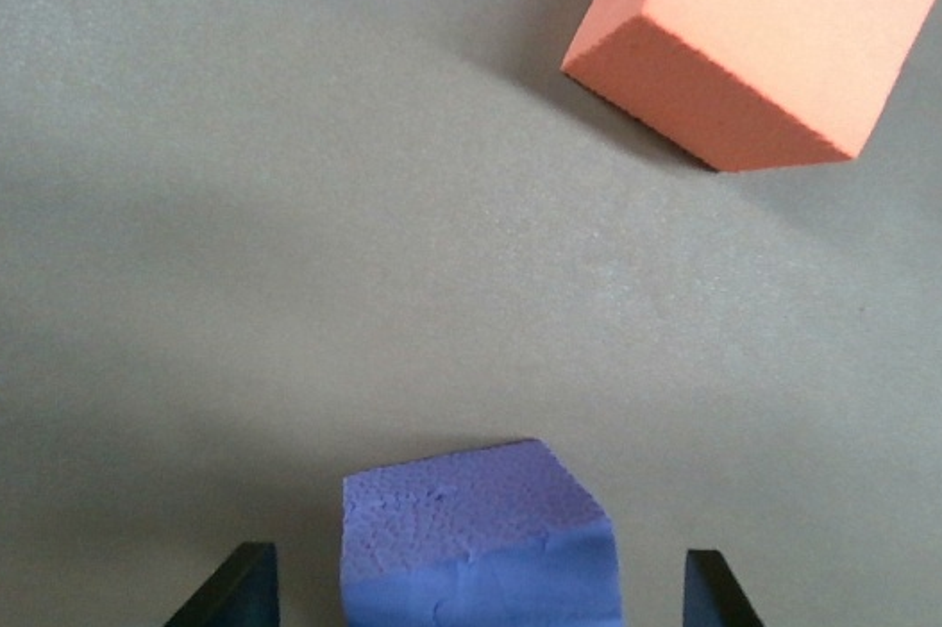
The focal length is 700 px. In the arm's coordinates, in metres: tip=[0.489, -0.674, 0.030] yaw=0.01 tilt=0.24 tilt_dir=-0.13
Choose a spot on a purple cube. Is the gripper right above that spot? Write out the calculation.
Purple cube: pixel (465, 511)
Where the gripper would land: (482, 583)
Gap right in the image ~ -0.004 m
Gap up in the image ~ 0.020 m
Image right, in the arm's axes = (cos(yaw), sin(yaw)) = (cos(0.01), sin(0.01)) = (1.000, 0.010)
Image up, in the arm's axes = (-sin(yaw), cos(yaw)) = (-0.010, 1.000)
Move = gap right * image right + gap up * image up = -0.004 * (1.000, 0.010) + 0.020 * (-0.010, 1.000) = (-0.004, 0.020) m
New position = tip + move = (0.489, -0.674) + (-0.004, 0.020) = (0.485, -0.654) m
Length of the move = sqrt((-0.004)**2 + 0.020**2) = 0.02040 m
Lined up (within 0.02 m)? 0.02040 >= 0.02, so no
